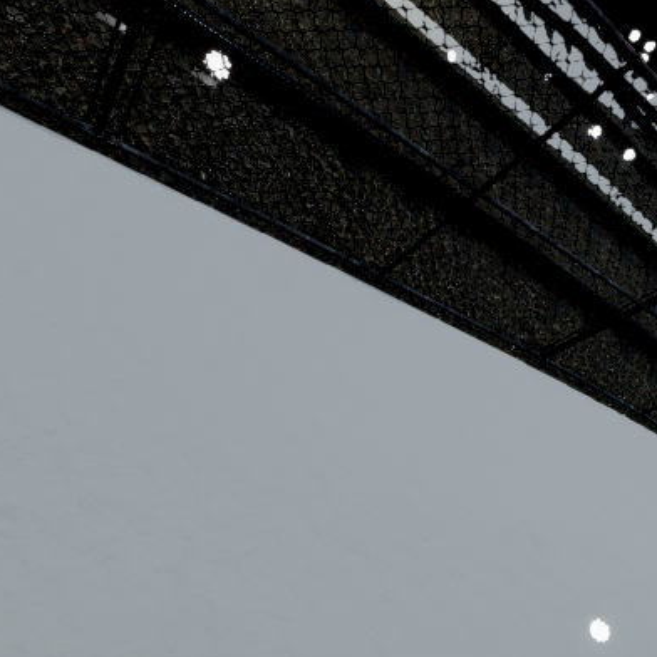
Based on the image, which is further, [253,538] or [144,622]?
[253,538]

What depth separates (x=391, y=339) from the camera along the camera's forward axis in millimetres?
4073

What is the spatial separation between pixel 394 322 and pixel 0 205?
2.62m

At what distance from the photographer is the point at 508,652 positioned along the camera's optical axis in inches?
137

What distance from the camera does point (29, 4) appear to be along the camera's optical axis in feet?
11.1

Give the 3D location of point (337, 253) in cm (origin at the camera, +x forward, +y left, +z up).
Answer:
(407, -7, 52)

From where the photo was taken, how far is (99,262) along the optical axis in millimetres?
2951

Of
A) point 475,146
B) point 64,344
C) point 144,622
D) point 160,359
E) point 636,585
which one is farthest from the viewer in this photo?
point 475,146

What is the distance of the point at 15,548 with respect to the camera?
6.99 ft

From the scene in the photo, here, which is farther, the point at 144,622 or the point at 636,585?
the point at 636,585

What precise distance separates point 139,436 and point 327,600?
137 cm

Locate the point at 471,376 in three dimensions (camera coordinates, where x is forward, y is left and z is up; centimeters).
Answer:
(447, -121, -43)

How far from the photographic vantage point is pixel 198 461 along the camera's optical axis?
268 centimetres

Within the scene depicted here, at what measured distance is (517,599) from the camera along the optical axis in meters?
3.61

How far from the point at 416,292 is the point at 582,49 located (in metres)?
9.19

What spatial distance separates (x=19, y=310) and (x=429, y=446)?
264 centimetres

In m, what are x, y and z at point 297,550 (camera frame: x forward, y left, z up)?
(2.79, 0.17, -1.22)

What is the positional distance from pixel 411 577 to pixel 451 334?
2.12 metres

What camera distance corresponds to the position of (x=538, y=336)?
5335mm

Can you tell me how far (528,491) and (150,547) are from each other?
9.89 feet

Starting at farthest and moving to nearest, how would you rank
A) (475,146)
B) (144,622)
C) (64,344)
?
1. (475,146)
2. (64,344)
3. (144,622)

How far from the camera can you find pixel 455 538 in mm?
3466
